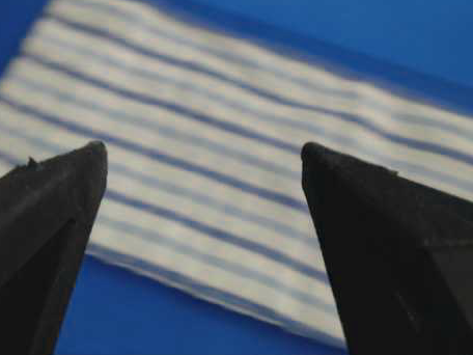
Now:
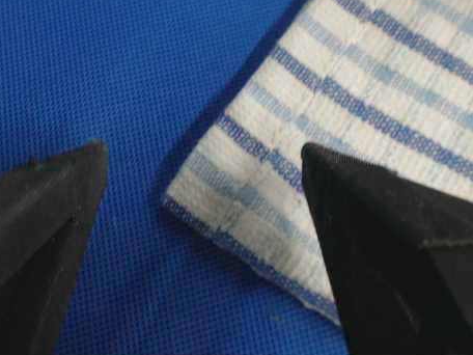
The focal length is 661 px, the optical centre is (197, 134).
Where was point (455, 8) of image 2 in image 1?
[108, 53]
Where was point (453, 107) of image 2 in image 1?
[109, 108]
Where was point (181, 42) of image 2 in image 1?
out of view
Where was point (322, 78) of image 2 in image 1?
[32, 105]
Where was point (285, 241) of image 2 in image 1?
hidden
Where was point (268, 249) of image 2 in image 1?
hidden
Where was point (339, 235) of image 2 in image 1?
on the gripper
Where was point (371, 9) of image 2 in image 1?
[59, 61]
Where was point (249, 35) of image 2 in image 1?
out of view
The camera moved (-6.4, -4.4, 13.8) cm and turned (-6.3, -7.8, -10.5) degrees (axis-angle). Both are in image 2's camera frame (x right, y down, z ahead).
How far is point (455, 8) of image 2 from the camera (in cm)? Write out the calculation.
In image 1: (108, 53)
Lens distortion: small
Without the rotation = (108, 53) rotated by (6.3, 7.8, 10.5) degrees = (220, -28)
Parallax in x = 220 − 455 = -235 px
Pixels from centre = 220 − 197 = 23 px
Depth = (focal length × move right − pixels from centre × move ahead) ÷ parallax = (661 × (-6.4) − 23 × 13.8) ÷ (-235) = (-4230.4 − 317.4) ÷ (-235) = -4547.8 ÷ (-235) = 19.4 cm
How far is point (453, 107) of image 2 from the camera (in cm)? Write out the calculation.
In image 1: (109, 108)
Lens distortion: small
Without the rotation = (109, 108) rotated by (6.3, 7.8, 10.5) degrees = (212, 28)
Parallax in x = 212 − 453 = -241 px
Pixels from centre = 212 − 197 = 15 px
Depth = (focal length × move right − pixels from centre × move ahead) ÷ parallax = (661 × (-6.4) − 15 × 13.8) ÷ (-241) = (-4230.4 − 207) ÷ (-241) = -4437.4 ÷ (-241) = 18.4 cm
